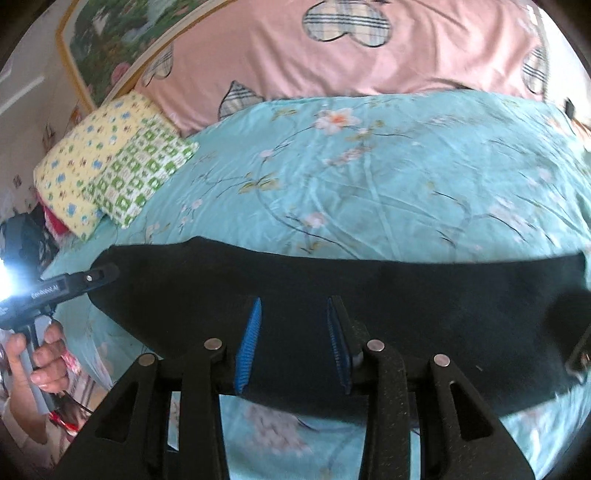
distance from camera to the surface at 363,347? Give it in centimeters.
7.5

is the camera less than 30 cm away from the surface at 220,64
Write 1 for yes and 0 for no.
0

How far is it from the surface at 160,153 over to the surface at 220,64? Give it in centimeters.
31.7

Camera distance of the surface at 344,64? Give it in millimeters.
418

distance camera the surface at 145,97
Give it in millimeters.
573

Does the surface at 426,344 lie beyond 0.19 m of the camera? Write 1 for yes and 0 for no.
0

